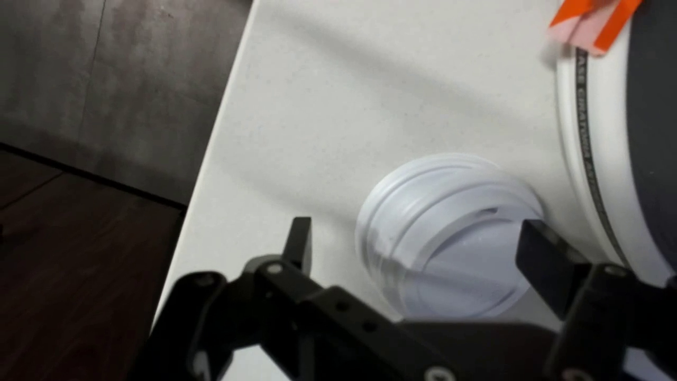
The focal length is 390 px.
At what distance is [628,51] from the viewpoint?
144 millimetres

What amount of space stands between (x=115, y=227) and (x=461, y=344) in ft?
3.19

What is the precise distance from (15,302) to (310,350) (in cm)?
74.3

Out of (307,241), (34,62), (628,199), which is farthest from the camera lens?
(34,62)

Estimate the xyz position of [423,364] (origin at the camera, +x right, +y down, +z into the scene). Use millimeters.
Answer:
(15, 32, 71)

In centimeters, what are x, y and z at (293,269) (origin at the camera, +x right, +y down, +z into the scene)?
(-1.4, 2.3, 11.6)

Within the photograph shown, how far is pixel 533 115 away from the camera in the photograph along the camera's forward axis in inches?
7.02

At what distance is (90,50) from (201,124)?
1.012 ft

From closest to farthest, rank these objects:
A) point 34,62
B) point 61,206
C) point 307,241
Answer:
1. point 307,241
2. point 61,206
3. point 34,62

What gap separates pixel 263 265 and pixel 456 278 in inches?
4.15

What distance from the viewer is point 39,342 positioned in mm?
576

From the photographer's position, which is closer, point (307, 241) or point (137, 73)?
point (307, 241)

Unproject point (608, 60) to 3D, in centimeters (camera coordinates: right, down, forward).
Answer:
(10.0, -4.9, 14.5)

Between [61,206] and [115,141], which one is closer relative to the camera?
[61,206]

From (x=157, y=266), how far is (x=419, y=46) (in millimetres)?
814

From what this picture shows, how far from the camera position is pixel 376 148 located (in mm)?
182

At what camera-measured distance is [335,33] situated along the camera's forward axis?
16.2cm

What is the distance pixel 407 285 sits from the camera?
0.18m

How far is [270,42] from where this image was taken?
0.534ft

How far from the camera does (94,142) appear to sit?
1044 millimetres

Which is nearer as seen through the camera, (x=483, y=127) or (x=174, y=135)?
(x=483, y=127)

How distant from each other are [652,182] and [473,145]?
82mm

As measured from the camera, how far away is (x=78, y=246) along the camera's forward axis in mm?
783
